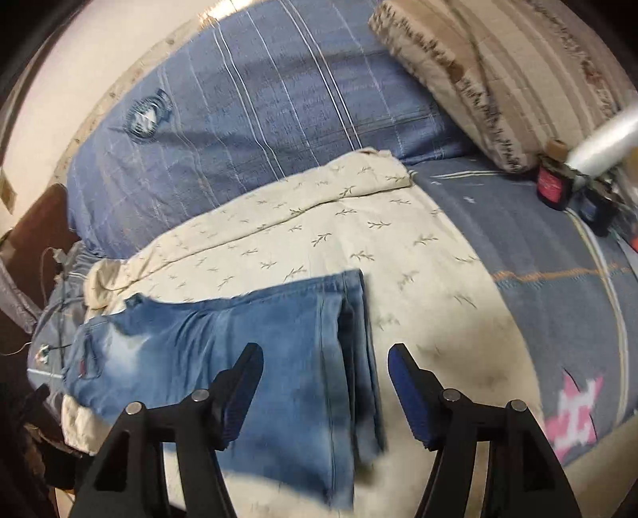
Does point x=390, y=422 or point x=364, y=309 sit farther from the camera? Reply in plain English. Point x=364, y=309 sits farther back.
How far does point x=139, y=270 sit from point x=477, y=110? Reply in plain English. It comes to 71.4 centimeters.
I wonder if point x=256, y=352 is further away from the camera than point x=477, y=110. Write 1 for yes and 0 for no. 0
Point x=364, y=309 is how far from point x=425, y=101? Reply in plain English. Around 41.6 centimeters.
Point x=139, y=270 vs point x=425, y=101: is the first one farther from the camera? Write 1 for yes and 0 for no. 1
